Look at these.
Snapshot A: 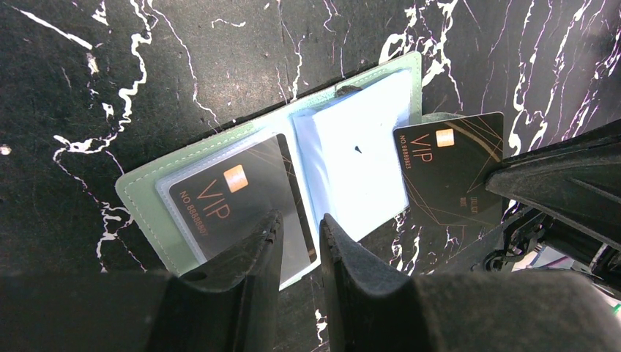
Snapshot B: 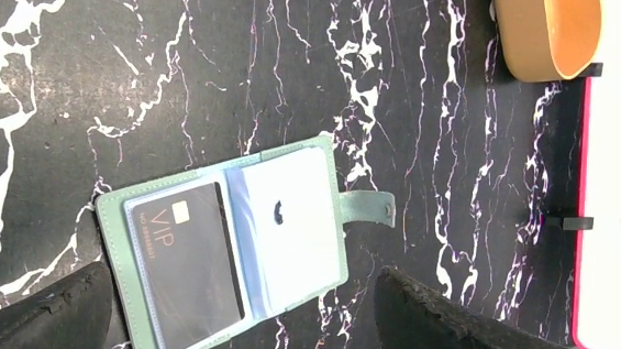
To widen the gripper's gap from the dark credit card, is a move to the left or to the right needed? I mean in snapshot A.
Left
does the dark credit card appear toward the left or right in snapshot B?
Left
